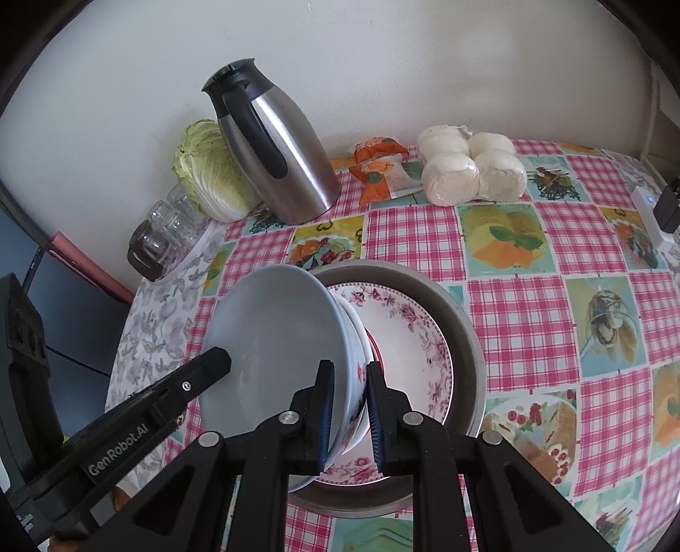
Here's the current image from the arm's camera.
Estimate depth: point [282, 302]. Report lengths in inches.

5.5 inches

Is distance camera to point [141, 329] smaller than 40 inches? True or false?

true

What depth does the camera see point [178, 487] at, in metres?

0.046 metres

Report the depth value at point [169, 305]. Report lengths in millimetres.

442 millimetres

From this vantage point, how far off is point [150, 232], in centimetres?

47.0 centimetres

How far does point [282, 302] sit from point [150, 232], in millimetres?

555 millimetres

